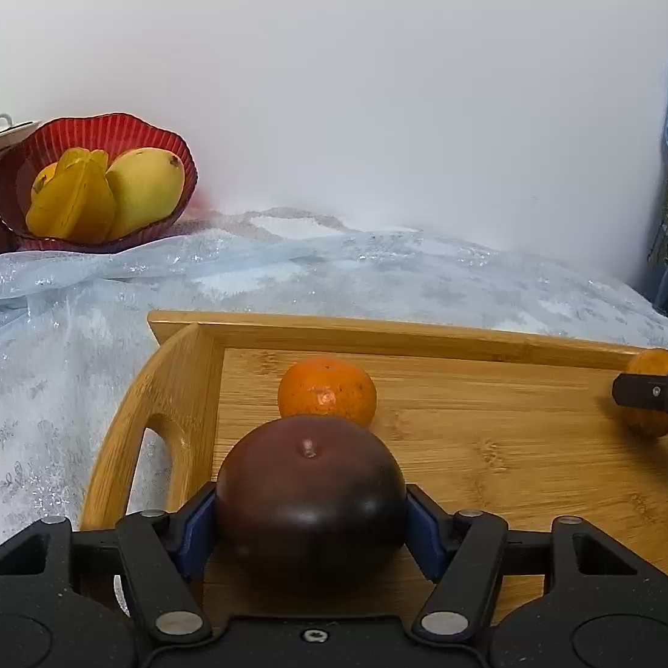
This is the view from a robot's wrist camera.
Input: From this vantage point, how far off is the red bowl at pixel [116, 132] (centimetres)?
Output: about 42.0 centimetres
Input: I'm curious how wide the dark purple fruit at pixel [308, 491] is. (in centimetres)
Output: about 5.3 centimetres
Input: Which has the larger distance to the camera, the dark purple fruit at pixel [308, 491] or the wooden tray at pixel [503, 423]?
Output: the wooden tray
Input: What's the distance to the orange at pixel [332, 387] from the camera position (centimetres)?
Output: about 17.9 centimetres
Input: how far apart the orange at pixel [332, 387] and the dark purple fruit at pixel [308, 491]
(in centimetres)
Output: about 6.9 centimetres
